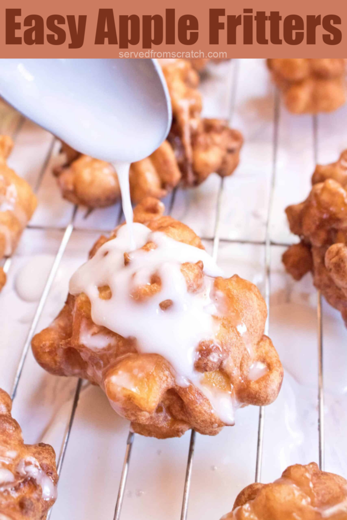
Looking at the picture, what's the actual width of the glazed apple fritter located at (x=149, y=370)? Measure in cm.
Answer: About 7.8 cm, judging by the image.
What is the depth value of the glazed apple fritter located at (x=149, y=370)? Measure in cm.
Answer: Its depth is about 26.4 cm.
